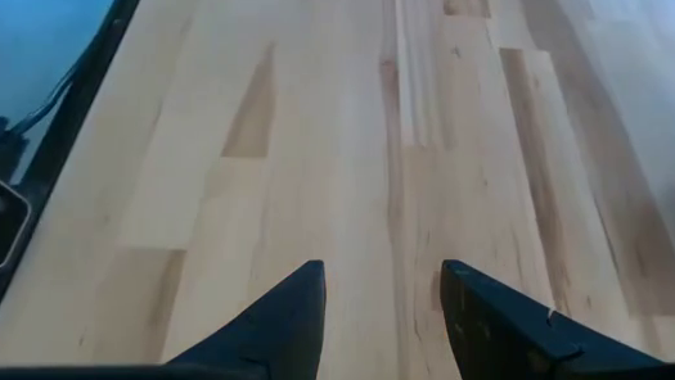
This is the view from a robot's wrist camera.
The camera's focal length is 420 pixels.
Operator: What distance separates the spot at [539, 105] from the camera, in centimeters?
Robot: About 32.3 cm.
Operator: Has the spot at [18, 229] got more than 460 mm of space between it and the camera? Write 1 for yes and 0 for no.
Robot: 0
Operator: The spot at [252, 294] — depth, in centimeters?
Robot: About 23.4 cm.
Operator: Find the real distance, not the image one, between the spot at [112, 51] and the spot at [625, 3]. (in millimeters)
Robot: About 467 mm.
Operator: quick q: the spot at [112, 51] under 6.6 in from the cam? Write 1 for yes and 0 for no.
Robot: 0
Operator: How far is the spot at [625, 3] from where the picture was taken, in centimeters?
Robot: About 39.9 cm.
